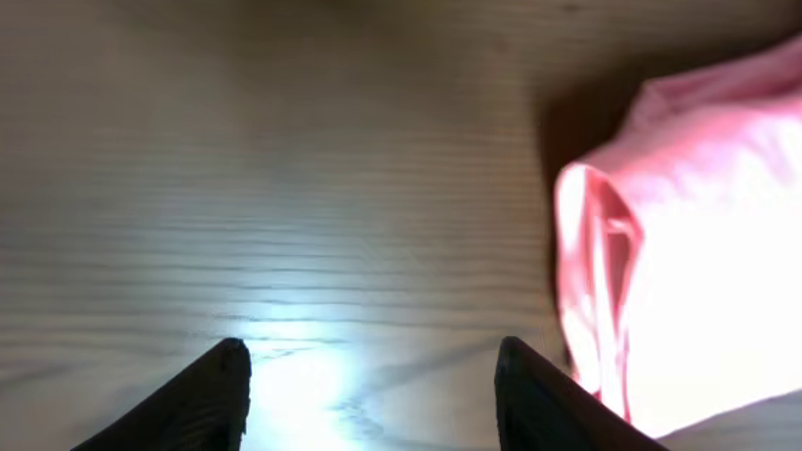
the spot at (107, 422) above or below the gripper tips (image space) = below
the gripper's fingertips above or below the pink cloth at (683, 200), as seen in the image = below
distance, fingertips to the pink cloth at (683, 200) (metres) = 0.149
